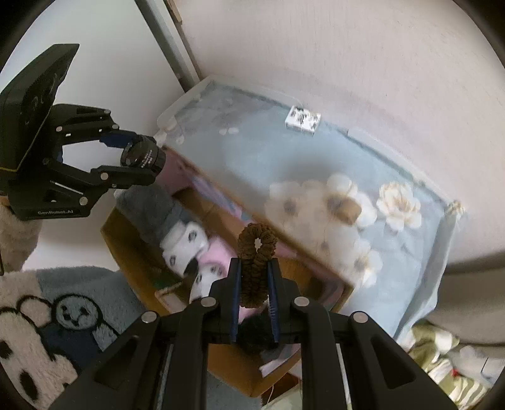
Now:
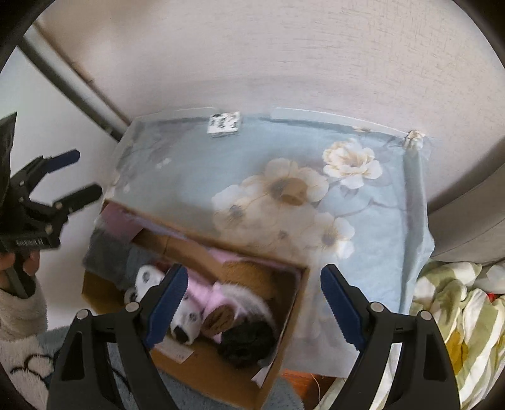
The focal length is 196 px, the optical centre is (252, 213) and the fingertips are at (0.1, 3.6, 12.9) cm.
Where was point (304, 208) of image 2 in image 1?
[350, 229]
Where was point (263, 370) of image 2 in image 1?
[273, 363]
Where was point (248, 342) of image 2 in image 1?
[268, 333]
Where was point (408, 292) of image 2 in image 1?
[400, 335]
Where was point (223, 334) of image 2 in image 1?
[246, 319]
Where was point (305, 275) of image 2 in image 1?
[349, 293]
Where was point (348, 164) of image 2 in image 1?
[397, 206]
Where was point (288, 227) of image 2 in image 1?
[332, 240]
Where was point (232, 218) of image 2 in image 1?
[284, 212]
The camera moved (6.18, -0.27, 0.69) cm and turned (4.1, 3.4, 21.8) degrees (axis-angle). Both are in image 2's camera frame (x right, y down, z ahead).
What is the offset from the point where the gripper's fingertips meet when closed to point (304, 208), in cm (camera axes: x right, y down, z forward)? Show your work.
Same point in image 1: (350, 229)
Lens distortion: too large to triangulate
Depth by eye ≈ 27.4 cm
Right of the camera ≈ 7.5 cm
Down from the camera ≈ -0.8 cm
Offset = (right, down, depth) - fingertips = (7.5, -0.8, 27.4) - (0.1, 3.6, 12.9) = (7.4, -4.4, 14.5) cm
Would the fingertips close on that exact spot? no
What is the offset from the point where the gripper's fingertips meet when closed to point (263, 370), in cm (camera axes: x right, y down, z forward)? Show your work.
Same point in image 1: (273, 363)
Lens distortion: too large to triangulate
Depth by eye ≈ 14.5 cm
Right of the camera ≈ 1.1 cm
Down from the camera ≈ 15.2 cm
Offset = (right, down, depth) - fingertips = (1.1, 15.2, 14.5) - (0.1, 3.6, 12.9) = (1.0, 11.6, 1.6) cm
Would the fingertips close on that exact spot? no
